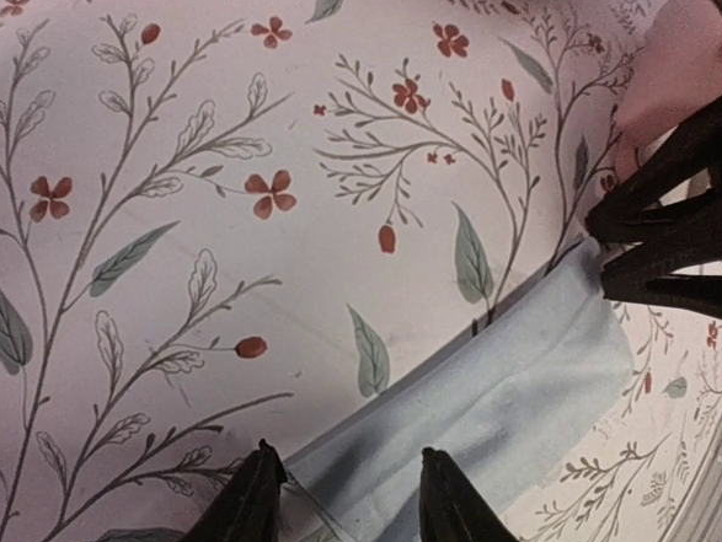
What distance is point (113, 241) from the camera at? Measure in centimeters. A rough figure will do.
10 centimetres
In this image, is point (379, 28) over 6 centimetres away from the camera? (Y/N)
Y
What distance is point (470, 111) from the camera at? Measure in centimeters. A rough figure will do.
14 centimetres
